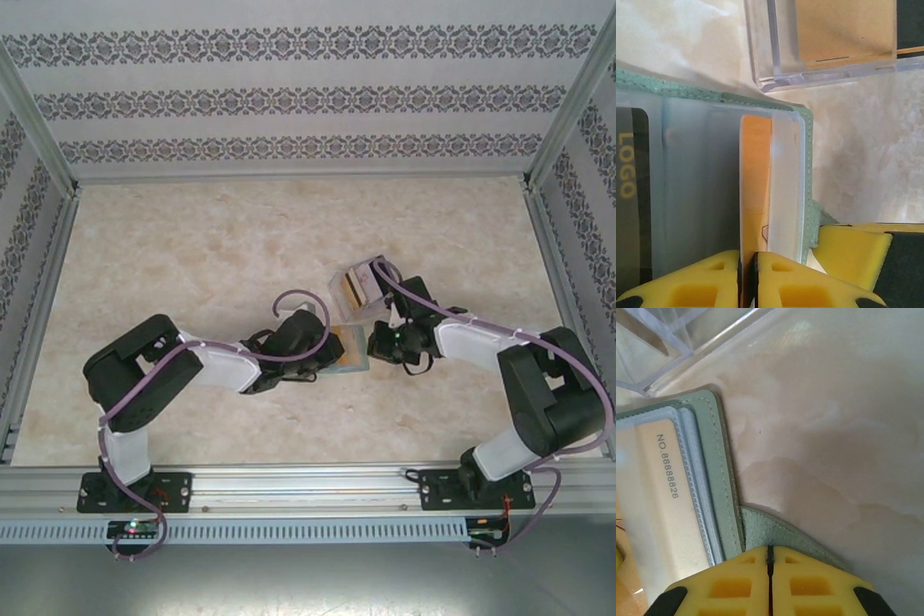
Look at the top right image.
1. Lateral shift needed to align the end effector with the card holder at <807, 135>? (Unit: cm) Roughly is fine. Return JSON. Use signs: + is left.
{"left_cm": -3}
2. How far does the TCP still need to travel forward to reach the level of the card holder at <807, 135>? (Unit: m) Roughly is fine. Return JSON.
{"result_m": 0.06}
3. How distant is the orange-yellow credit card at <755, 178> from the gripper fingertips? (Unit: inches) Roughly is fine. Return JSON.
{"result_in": 1}
